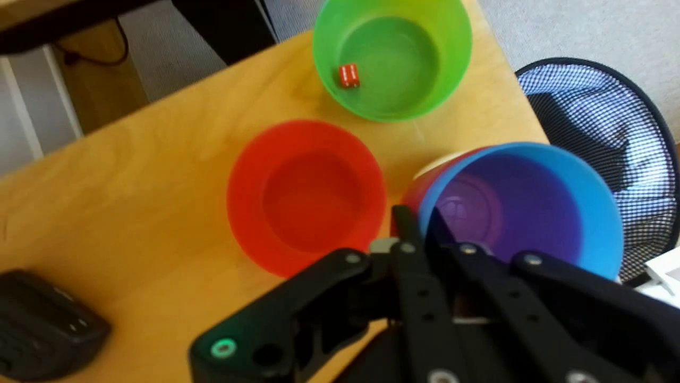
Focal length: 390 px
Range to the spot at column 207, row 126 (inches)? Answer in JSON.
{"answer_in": 13.8}

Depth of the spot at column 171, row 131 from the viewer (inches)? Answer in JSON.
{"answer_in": 13.9}

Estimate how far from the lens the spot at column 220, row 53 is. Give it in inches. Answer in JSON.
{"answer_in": 26.0}

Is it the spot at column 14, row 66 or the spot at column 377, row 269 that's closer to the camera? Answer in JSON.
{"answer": "spot at column 377, row 269"}

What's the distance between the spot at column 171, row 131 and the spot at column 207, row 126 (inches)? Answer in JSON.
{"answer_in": 1.3}

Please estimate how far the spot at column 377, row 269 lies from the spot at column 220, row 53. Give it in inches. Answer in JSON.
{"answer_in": 25.1}

